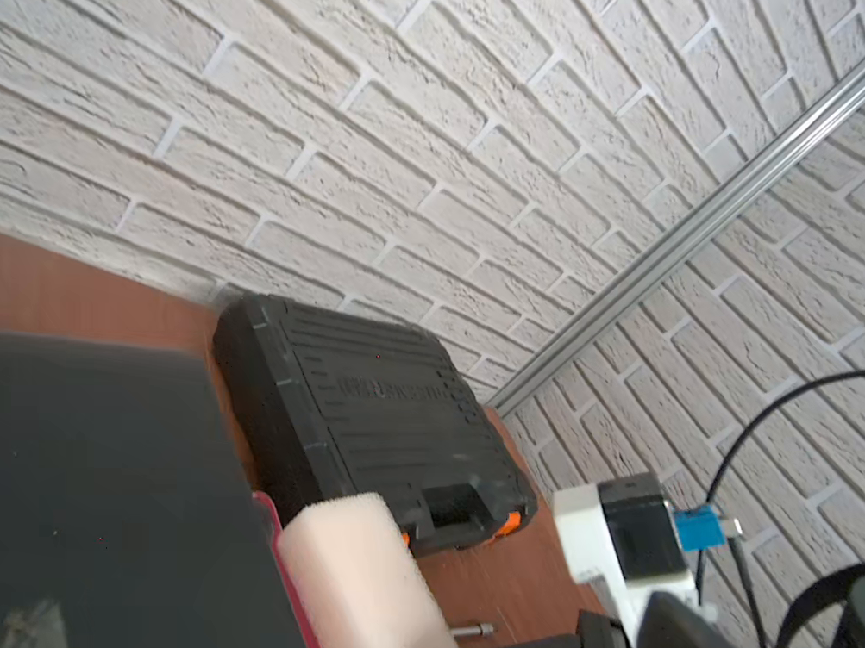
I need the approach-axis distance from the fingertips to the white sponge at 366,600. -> roughly 0.147 m
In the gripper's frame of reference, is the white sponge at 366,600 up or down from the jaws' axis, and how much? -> 0.198 m down
